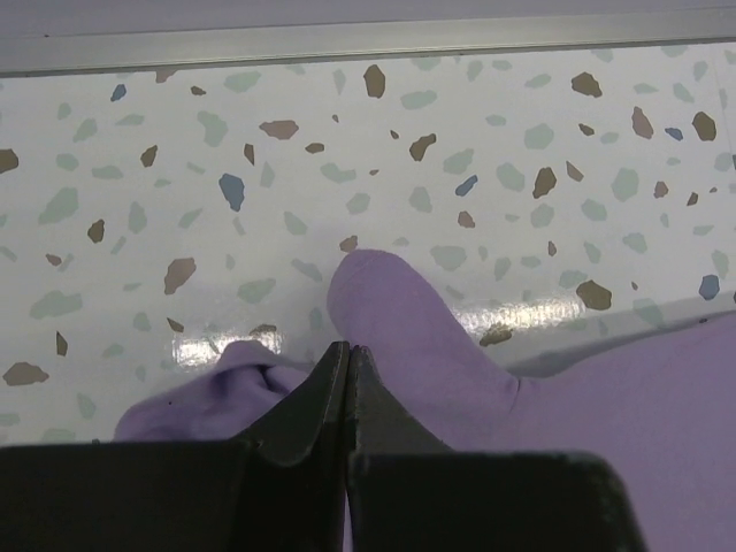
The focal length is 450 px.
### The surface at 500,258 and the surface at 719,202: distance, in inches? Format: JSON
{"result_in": 5.5}

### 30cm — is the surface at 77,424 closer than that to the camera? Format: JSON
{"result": true}

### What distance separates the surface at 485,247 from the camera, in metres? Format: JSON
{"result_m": 0.251}

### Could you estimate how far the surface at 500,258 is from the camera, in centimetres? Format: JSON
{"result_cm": 25.1}

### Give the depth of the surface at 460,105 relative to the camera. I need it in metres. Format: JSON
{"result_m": 0.261}

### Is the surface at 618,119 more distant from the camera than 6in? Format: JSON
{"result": true}

